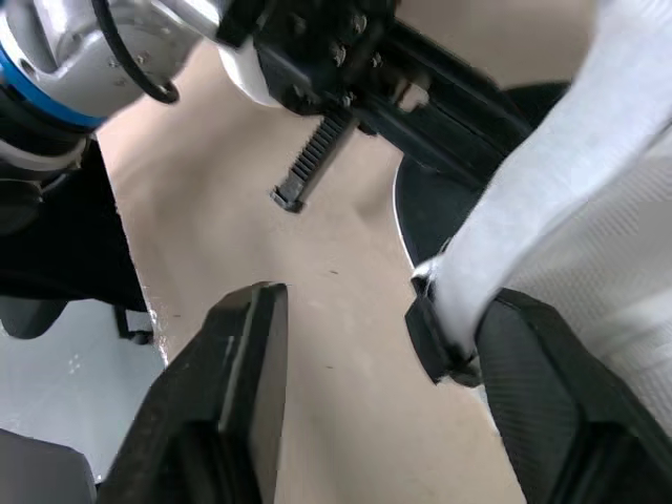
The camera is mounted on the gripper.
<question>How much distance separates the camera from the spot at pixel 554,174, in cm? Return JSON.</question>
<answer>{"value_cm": 7.4}</answer>
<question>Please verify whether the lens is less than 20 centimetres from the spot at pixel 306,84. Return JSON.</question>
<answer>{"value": true}</answer>
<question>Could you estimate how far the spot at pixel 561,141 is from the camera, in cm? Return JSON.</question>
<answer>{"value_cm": 7.4}</answer>
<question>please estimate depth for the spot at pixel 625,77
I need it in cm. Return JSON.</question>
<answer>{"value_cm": 6.6}</answer>
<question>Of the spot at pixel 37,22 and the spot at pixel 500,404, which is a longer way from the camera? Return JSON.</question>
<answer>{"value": "spot at pixel 37,22"}</answer>
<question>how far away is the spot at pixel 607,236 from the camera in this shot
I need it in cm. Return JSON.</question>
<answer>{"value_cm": 9.3}</answer>
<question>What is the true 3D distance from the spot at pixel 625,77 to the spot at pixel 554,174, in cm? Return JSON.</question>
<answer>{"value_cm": 1.8}</answer>
